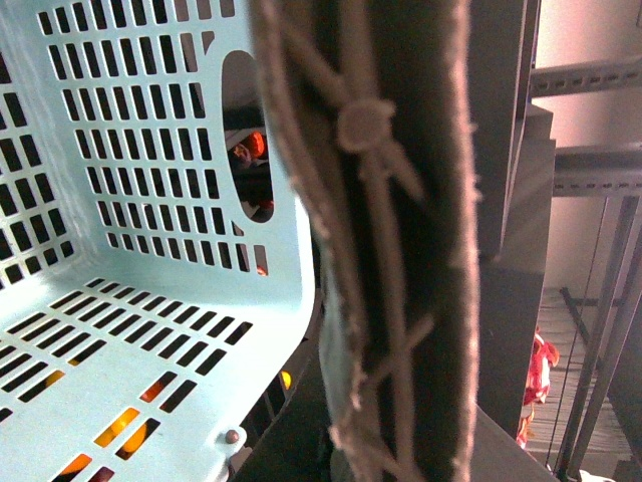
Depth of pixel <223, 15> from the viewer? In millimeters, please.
The depth is 222 millimeters.

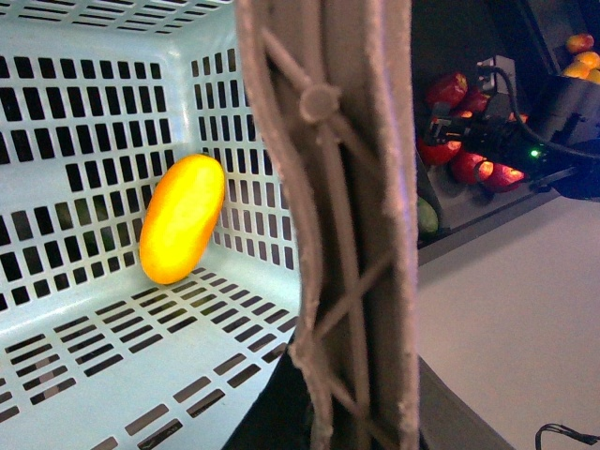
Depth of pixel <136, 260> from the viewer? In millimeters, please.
The depth is 325 millimeters.

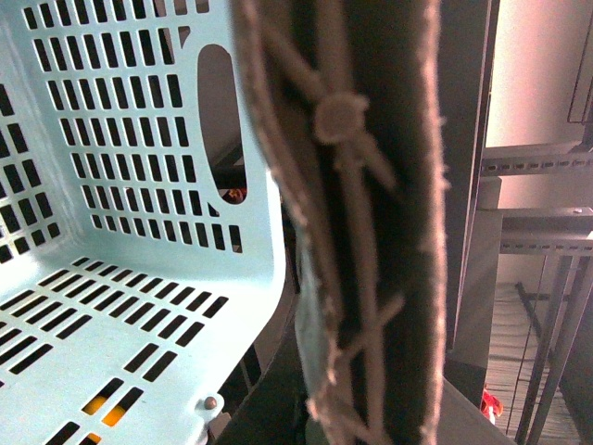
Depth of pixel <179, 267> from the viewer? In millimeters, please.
The depth is 289 millimeters.

